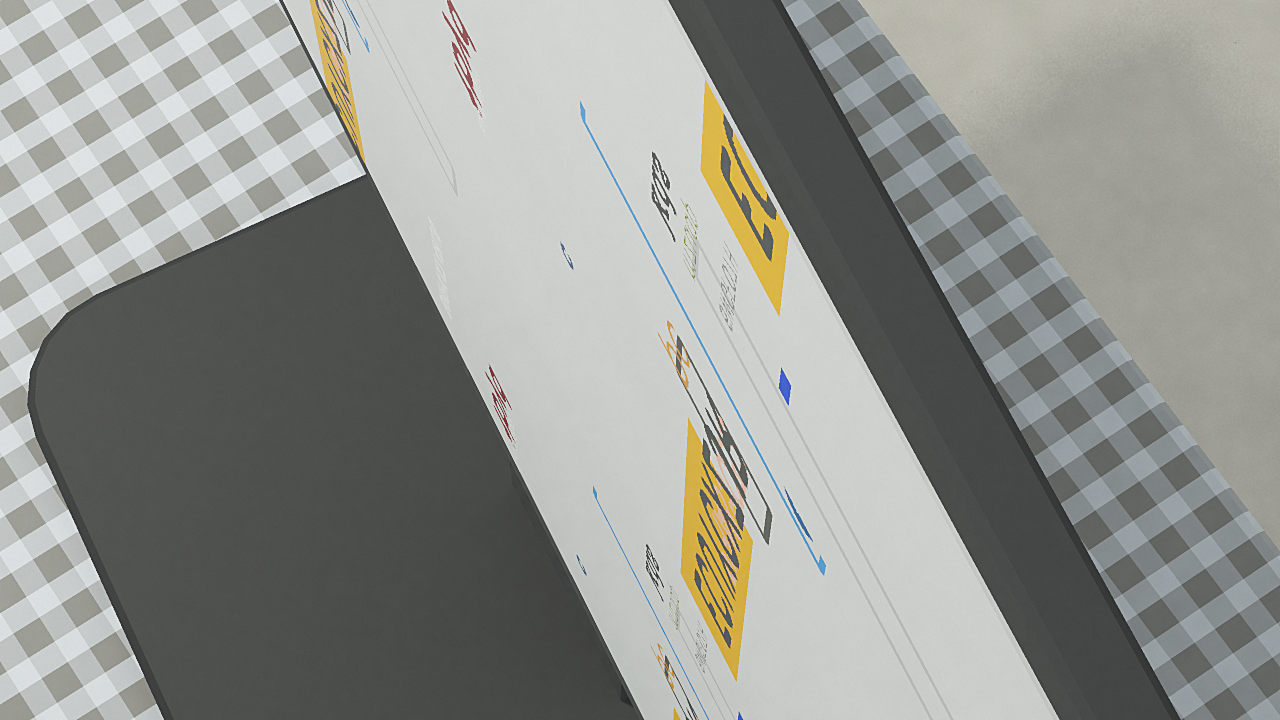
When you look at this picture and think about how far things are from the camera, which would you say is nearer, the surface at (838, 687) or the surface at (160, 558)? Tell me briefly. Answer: Looks like the surface at (838, 687).
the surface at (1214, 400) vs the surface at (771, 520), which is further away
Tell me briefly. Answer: The surface at (1214, 400) is the more distant one.
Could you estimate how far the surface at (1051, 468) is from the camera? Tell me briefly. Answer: 773mm.
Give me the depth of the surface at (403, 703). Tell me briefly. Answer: Roughly 744mm from the viewpoint.
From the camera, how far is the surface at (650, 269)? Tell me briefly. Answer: 414mm, roughly.
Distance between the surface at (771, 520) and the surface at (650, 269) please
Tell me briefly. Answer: They're about 34mm apart.
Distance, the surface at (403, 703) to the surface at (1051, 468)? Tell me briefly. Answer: I get 155mm.
